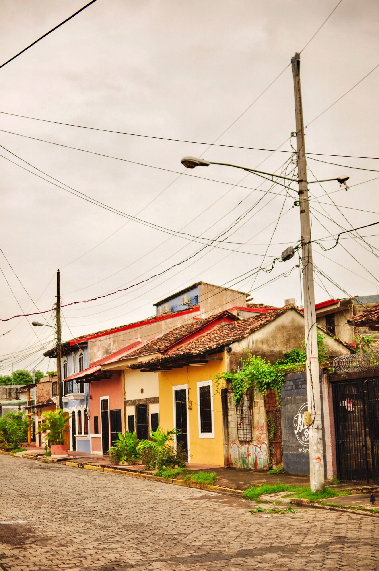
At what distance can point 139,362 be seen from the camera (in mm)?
24156

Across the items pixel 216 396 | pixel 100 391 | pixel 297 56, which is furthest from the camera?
pixel 100 391

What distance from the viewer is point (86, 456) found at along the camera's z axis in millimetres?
28938

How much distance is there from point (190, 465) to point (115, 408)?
29.8ft

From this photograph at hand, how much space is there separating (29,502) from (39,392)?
33.3m

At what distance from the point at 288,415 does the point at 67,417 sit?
1597 centimetres

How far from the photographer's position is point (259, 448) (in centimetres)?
1664

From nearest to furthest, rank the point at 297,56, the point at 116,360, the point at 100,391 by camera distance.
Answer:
the point at 297,56 → the point at 116,360 → the point at 100,391

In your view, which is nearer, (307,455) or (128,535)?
(128,535)

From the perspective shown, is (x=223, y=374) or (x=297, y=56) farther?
(x=223, y=374)

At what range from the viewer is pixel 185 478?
616 inches

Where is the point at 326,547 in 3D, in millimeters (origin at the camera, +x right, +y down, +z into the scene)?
(1725, 3289, 7184)

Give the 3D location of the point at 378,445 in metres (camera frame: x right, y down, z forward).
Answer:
(3.89, 3.30, 11.76)

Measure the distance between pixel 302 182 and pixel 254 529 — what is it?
6.98 metres

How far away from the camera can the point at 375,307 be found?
12594 mm

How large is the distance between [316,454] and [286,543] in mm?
3763

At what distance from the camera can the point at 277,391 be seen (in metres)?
16.0

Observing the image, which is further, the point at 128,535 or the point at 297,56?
the point at 297,56

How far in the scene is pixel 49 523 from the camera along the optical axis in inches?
382

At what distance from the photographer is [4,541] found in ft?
26.8

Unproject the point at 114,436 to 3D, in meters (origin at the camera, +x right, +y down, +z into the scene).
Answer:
(-3.68, 7.43, 28.14)

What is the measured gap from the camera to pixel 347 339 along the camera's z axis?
2839cm

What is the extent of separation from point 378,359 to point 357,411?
124 centimetres
